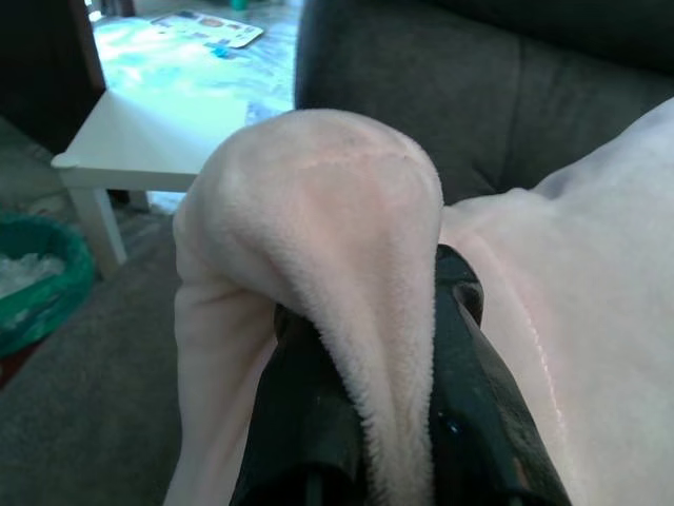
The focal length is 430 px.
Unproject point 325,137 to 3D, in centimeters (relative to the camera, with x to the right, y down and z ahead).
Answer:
(-0.2, -1.8, 7.1)

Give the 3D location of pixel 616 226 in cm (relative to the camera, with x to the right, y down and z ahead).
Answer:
(9.1, -0.8, 14.1)

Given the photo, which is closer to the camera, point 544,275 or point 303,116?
point 303,116

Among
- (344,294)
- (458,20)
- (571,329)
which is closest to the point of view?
(344,294)

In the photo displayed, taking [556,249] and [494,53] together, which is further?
[494,53]

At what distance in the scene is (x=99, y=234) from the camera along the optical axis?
90.6 centimetres

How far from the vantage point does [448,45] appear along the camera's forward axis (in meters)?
0.51

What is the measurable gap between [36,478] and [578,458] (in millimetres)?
287

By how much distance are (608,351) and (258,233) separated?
99mm

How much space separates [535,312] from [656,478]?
4.3 cm

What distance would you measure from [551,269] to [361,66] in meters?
0.46

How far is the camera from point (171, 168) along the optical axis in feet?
2.72

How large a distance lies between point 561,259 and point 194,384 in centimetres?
11.1

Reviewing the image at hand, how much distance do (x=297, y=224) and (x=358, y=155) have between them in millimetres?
15

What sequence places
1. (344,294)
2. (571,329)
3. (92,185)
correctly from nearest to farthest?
(344,294) → (571,329) → (92,185)

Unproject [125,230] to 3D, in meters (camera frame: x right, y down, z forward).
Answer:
(-0.581, -0.051, 1.153)

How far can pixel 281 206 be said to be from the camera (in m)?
0.06

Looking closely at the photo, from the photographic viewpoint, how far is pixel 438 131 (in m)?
0.53

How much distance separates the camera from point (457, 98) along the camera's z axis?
513 millimetres

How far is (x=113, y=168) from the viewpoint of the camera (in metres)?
0.81

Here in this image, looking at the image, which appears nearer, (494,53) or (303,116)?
(303,116)

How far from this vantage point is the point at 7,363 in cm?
59.9

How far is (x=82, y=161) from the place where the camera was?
80.8 cm
